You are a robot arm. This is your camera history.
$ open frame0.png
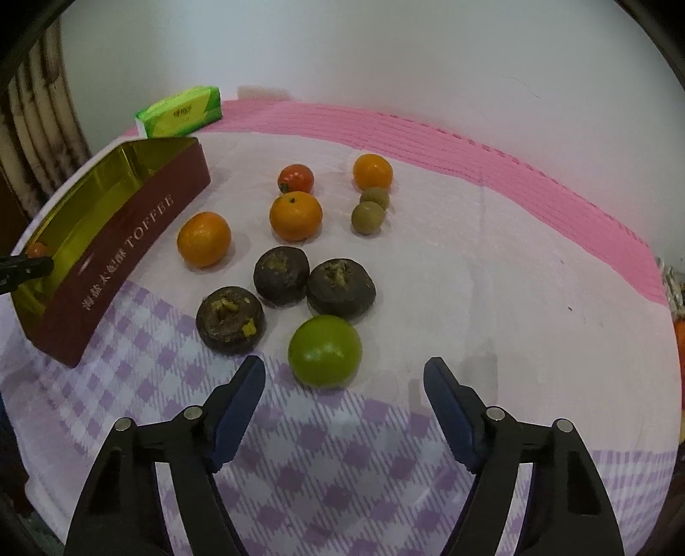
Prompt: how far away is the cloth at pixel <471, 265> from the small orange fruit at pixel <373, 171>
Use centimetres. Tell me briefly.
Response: Around 11.2 cm, point to point.

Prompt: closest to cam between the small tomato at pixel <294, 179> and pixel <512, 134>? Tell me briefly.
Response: It looks like the small tomato at pixel <294, 179> is nearer.

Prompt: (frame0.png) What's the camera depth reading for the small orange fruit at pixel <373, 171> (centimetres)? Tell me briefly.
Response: Estimated at 20.8 cm.

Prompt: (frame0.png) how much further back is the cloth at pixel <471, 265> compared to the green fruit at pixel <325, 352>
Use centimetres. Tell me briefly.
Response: Depth difference is 7.4 cm.

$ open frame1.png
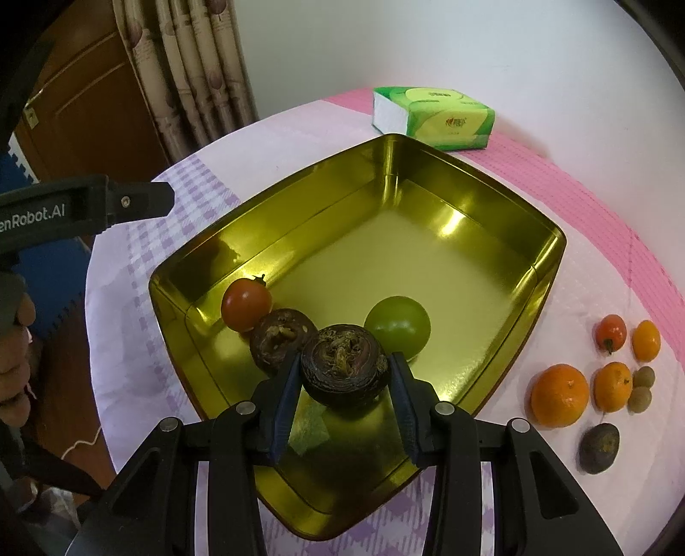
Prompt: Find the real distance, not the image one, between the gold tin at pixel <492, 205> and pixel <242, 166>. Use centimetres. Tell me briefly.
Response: It comes to 27.4 cm.

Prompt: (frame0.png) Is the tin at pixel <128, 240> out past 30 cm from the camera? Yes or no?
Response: no

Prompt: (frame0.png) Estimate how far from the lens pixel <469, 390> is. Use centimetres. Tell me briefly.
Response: Estimated at 8.2 cm.

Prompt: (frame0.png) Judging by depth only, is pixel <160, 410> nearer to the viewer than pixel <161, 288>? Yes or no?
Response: yes

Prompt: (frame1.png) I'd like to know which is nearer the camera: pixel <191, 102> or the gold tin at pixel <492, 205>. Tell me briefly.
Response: The gold tin at pixel <492, 205> is closest.

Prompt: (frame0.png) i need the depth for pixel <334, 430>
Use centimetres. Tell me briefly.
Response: The depth is 12.3 cm.

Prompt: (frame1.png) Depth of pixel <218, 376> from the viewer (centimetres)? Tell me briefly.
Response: About 14.7 cm from the camera.

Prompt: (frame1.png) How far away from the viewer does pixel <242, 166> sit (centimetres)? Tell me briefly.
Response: Its depth is about 27.6 cm.

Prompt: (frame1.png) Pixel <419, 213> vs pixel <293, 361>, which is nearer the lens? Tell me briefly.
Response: Pixel <293, 361> is the nearer one.

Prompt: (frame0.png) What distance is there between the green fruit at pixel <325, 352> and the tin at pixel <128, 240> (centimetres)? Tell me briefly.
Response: About 17.9 cm, straight-line.

